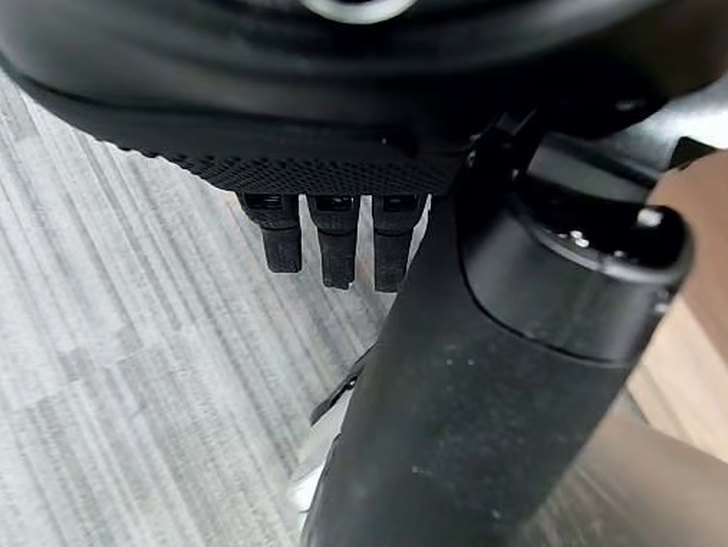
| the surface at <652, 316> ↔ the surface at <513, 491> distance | 3.4 centimetres |
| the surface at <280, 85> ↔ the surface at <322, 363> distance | 56.1 centimetres |
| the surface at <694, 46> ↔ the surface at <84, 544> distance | 68.8 centimetres |
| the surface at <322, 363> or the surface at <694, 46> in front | The surface at <694, 46> |
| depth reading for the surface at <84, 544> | 52.1 centimetres |
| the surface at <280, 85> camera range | 4.9 centimetres |
